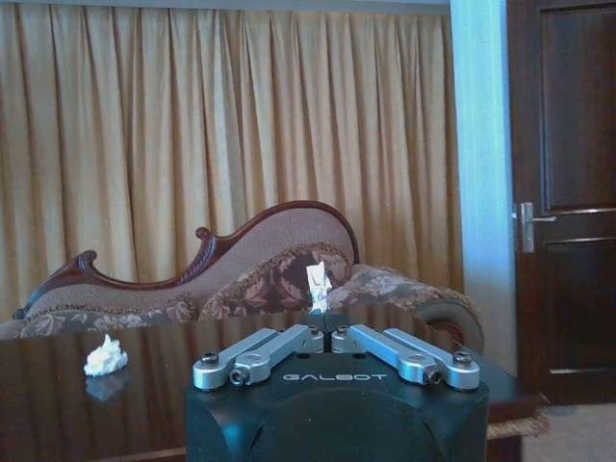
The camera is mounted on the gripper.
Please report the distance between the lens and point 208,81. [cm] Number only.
241.6

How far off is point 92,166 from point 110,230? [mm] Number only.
408

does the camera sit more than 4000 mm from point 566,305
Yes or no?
No

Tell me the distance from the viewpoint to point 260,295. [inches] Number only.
66.9

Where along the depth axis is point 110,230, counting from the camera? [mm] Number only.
2368

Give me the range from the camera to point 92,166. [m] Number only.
2.334

